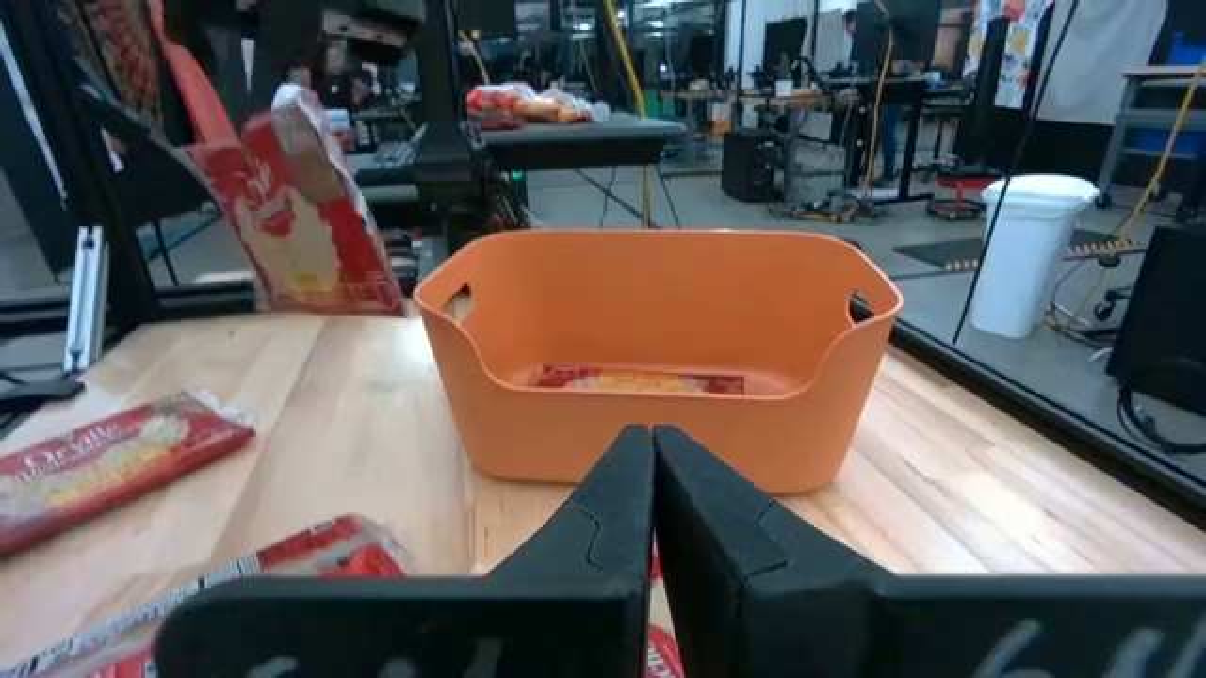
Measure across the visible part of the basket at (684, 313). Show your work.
Physical size ≈ 24.4 cm
Opposite edges: (435, 359), (878, 363)
Size in pixels = √((878 − 435)² + (363 − 359)²) = 443 px
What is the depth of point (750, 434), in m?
0.34
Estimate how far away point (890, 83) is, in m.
3.49
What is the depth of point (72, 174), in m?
0.58
